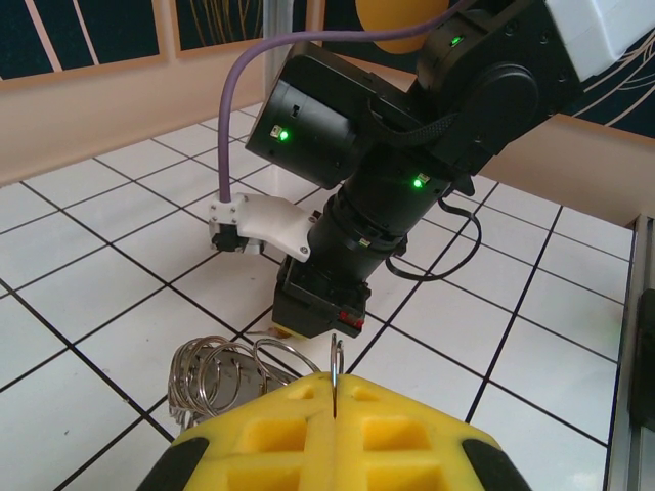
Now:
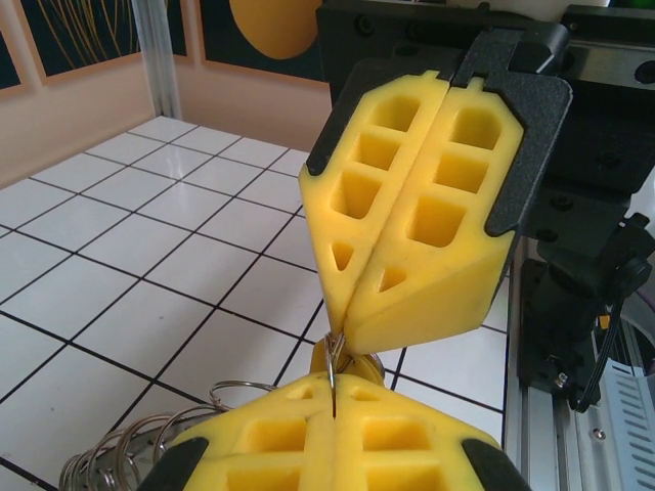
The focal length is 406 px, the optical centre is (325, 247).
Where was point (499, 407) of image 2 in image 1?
[604, 441]
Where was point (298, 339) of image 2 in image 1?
[384, 324]
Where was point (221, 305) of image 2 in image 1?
hidden
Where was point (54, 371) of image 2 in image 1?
[153, 308]
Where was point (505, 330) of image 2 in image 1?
[615, 360]
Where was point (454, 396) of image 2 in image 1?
[551, 416]
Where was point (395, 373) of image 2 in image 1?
[484, 378]
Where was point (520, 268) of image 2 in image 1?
[638, 299]
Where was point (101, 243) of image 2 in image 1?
[206, 203]
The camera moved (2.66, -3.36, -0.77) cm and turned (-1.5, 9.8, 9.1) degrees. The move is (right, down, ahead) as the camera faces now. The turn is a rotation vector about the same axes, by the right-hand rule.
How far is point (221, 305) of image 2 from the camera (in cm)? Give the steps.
Match in image 1: hidden, so can't triangulate
Estimated depth: about 43.7 cm
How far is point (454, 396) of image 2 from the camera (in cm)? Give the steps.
Match in image 1: (551, 416)
Lens distortion: small
With the camera's turn undone = (551, 416) rotated by (1.5, -9.8, -9.1) degrees = (486, 362)
Disparity in y = 362 - 396 = -34 px
Pixels from centre = 362 - 247 = 115 px
Depth = (focal length * move down - pixels from centre * move ahead) / disparity = (406 * (-3.36) - 115 * (-0.77)) / (-34) = (-1364.16 - (-88.55)) / (-34) = -1275.61 / (-34) = 37.5 cm
